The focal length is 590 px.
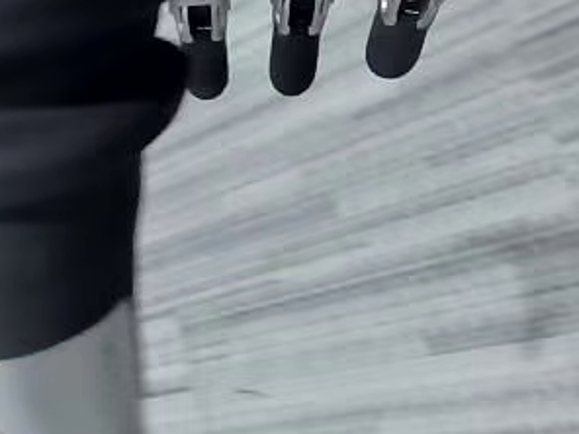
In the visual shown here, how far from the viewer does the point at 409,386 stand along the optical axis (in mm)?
611

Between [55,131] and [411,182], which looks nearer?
[55,131]

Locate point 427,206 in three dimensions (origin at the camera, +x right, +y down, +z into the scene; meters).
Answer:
(0.137, -0.011, 0.625)

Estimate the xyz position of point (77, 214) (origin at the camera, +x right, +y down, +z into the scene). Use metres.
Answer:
(-0.021, 0.000, 0.056)

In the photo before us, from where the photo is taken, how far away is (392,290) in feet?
2.066

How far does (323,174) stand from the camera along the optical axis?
0.677 m

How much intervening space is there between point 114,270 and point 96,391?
0.052 ft

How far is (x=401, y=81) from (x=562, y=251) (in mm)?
229

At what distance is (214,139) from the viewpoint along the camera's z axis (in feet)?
2.457

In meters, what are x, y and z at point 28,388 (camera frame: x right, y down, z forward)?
(-0.030, 0.020, 0.065)

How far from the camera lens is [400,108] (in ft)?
2.126

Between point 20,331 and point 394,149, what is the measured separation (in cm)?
60.6

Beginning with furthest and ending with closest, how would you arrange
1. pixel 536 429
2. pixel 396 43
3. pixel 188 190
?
pixel 188 190 → pixel 536 429 → pixel 396 43

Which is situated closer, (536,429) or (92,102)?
(92,102)

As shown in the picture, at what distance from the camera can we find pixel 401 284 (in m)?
0.625

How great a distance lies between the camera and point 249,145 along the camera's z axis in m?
0.725

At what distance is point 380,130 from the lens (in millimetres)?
655

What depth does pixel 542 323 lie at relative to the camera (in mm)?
571

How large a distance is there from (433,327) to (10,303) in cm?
58.2

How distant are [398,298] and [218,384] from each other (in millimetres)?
238

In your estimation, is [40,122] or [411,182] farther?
[411,182]

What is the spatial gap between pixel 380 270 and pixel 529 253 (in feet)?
0.453

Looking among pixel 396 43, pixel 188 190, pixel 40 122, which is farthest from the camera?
pixel 188 190
